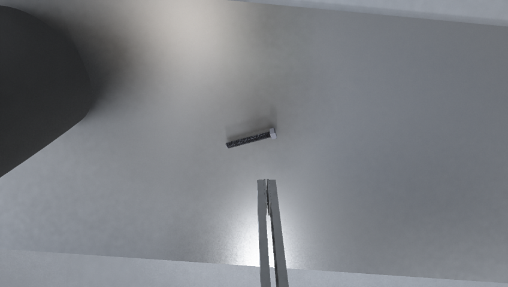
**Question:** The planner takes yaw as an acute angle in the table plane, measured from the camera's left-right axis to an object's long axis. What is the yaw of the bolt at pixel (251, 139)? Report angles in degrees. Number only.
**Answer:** 17

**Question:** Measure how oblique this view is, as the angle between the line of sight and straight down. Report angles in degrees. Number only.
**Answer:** 31

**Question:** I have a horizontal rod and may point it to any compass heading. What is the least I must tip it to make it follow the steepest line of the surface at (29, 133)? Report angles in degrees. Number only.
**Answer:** 88

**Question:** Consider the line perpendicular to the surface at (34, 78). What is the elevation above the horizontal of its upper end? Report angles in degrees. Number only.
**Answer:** 2

